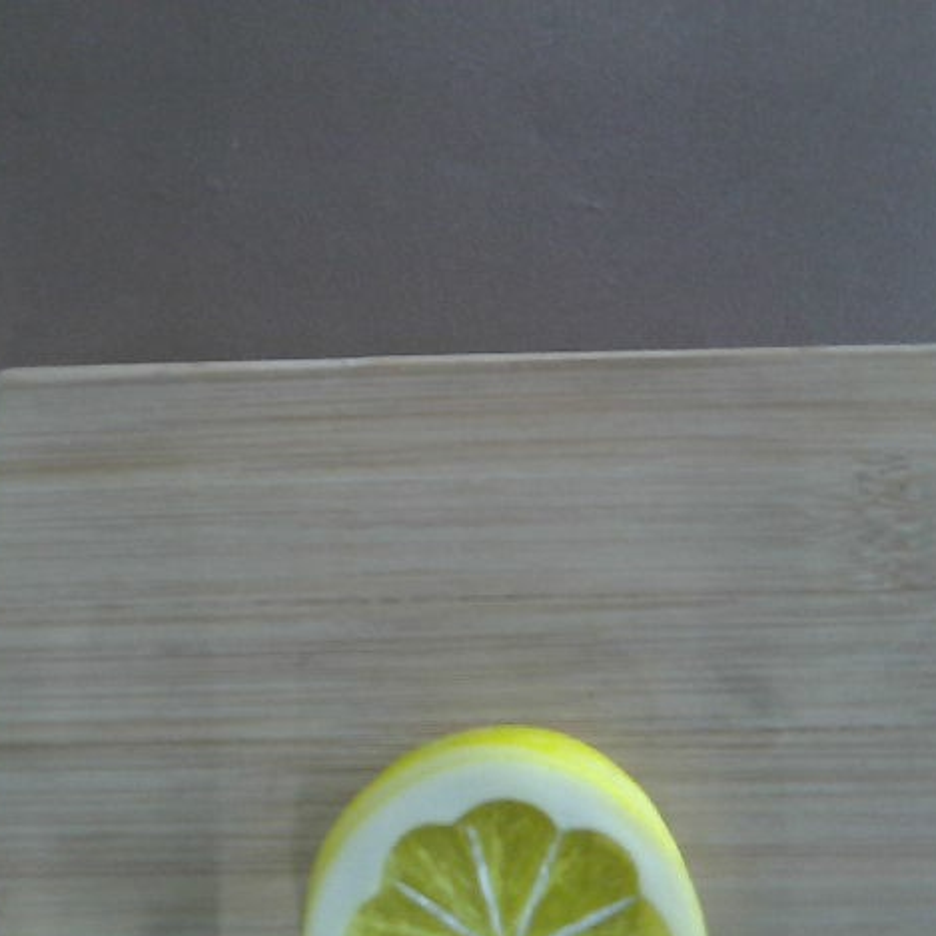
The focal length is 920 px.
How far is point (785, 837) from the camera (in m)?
0.15
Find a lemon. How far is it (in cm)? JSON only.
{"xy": [503, 843], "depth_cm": 13.8}
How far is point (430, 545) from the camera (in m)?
0.16
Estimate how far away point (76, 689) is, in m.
0.16
